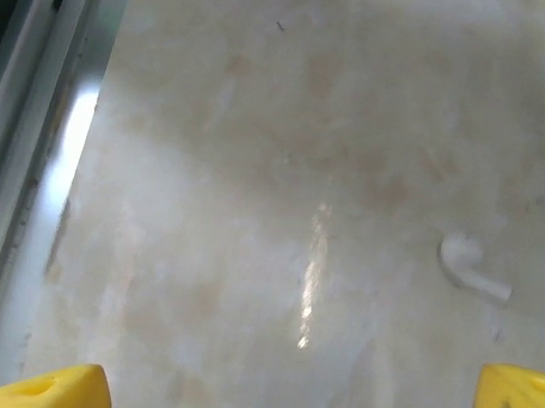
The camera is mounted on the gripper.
(1) Please compare the point at column 121, row 309 and the point at column 351, row 60 and say which is nearer to the camera.
Solution: The point at column 121, row 309.
(2) Locate a loose white earbud with one point.
Solution: column 470, row 267
(3) Less than 10 centimetres between the lens and the table seen at column 267, row 100? Reply YES or NO.
Solution: NO.
